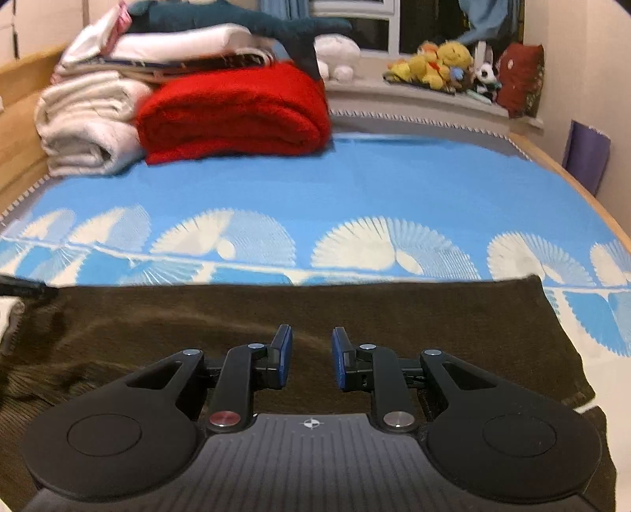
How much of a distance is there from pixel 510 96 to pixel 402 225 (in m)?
1.088

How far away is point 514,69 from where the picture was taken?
875 millimetres

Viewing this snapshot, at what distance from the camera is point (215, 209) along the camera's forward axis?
0.607 m

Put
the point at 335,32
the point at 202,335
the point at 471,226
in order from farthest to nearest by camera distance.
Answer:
the point at 335,32, the point at 471,226, the point at 202,335

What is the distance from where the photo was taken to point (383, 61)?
1.419 meters

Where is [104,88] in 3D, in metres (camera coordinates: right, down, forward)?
(-0.709, -0.605, 0.698)

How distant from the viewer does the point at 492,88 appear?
3.433 feet

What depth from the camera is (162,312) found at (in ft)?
1.267

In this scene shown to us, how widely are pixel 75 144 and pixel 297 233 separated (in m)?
0.967

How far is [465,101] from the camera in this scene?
1.024 m

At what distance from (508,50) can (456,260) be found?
136.6 centimetres

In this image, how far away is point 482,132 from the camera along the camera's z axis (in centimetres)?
105.8

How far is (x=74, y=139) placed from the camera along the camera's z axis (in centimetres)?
75.3

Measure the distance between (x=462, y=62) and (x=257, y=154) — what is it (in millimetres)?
1109

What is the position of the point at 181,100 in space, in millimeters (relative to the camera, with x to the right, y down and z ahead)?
(-356, -453, 670)

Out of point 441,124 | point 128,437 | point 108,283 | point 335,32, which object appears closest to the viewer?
point 128,437

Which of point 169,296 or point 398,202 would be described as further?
point 398,202

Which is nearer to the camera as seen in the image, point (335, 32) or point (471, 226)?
point (471, 226)

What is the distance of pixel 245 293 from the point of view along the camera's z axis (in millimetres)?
416

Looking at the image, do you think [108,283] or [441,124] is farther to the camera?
[441,124]

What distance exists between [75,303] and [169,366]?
1.627 feet

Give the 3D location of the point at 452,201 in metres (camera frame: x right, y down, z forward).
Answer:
(0.323, -0.142, 0.607)

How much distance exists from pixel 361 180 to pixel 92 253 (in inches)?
25.12
